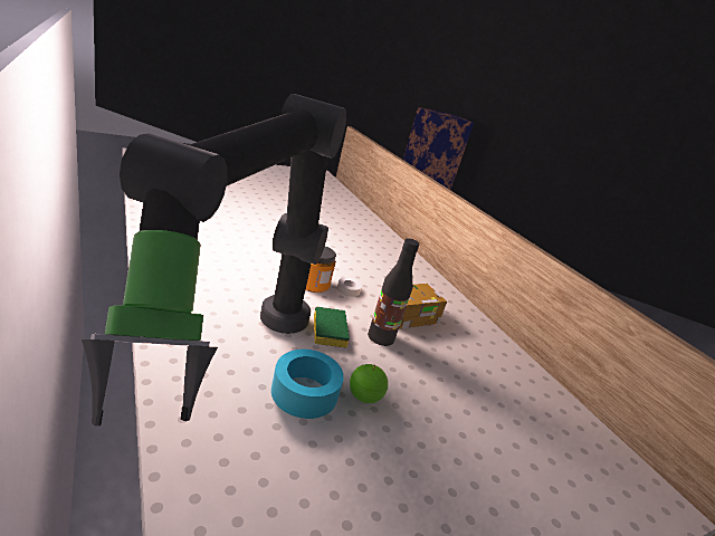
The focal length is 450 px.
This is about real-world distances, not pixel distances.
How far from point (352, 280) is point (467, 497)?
1.906 ft

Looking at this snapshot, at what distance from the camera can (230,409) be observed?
696 millimetres

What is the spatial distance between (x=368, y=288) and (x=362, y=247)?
250 mm

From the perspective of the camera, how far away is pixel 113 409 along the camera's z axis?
167.5cm

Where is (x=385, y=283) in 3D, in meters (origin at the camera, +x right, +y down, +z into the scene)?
(0.057, 0.030, 0.894)

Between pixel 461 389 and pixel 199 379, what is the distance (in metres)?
0.56

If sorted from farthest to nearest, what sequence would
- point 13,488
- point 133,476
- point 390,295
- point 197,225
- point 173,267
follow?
point 133,476 → point 390,295 → point 13,488 → point 197,225 → point 173,267

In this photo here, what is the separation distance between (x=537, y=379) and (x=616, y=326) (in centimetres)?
19.2

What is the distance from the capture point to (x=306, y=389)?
2.315 ft

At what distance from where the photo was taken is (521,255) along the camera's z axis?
1134 millimetres

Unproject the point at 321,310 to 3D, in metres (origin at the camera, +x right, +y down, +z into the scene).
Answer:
(-0.077, 0.092, 0.955)

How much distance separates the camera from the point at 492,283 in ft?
4.01

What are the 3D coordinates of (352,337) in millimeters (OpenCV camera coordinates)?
(-11, 147, 940)

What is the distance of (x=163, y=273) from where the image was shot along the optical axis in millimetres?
448

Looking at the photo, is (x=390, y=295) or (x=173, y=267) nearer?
(x=173, y=267)

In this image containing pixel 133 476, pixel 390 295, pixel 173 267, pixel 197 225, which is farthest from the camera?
pixel 133 476

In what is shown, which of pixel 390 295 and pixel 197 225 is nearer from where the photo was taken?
pixel 197 225

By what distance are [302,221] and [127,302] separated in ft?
1.27

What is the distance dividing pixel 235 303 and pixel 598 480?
0.75 metres

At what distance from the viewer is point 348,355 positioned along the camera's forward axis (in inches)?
34.78

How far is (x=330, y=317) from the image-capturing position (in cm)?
94.1

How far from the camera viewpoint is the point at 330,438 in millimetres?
693

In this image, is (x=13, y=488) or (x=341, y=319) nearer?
(x=13, y=488)
